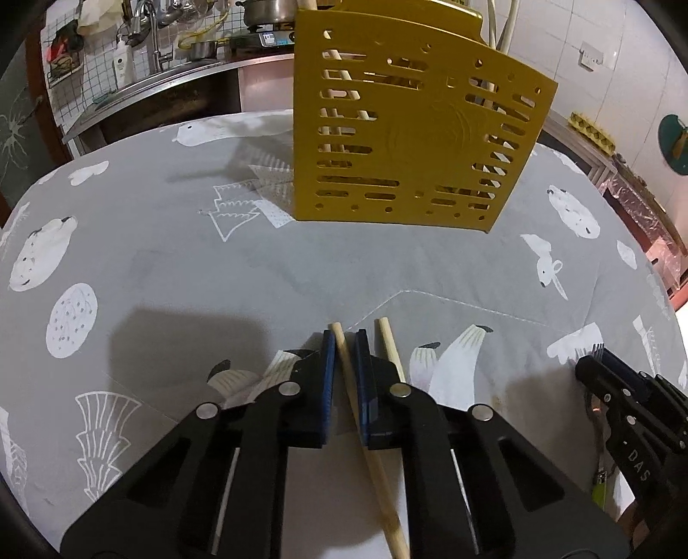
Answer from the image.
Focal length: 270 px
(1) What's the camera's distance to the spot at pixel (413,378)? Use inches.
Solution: 5 inches
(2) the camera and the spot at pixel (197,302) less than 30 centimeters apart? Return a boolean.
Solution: true
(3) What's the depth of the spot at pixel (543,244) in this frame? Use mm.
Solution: 184 millimeters
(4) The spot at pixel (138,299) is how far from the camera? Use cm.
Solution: 12 centimeters
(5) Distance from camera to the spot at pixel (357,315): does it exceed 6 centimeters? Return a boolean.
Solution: true
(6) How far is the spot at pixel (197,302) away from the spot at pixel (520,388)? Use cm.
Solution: 18 centimeters
